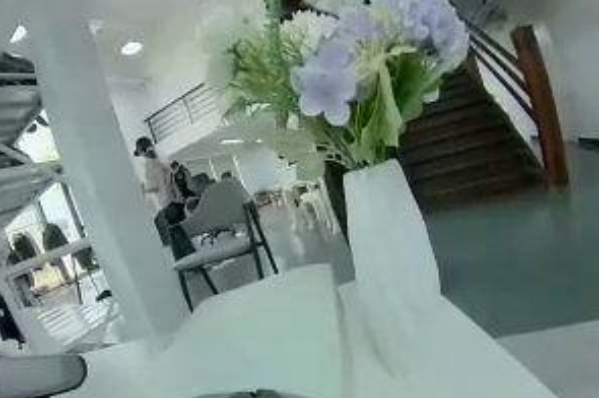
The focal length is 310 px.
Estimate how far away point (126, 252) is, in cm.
134.1
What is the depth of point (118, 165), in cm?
135.4
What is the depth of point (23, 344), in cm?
109.0
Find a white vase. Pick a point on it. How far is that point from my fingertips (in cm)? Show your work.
Where the fingertips would meet: at (240, 390), depth ~ 10.7 cm
White vase: at (394, 264), depth ~ 25.2 cm
Ahead = object depth - fingertip depth = 25.2 - 10.7 = 14.5 cm
Right of the fingertips ~ 12.4 cm
Down from the fingertips ~ -3.7 cm
Distance = sqrt(ahead**2 + right**2 + down**2) = sqrt(14.5**2 + 12.4**2 + (-3.7)**2) = 19.4 cm
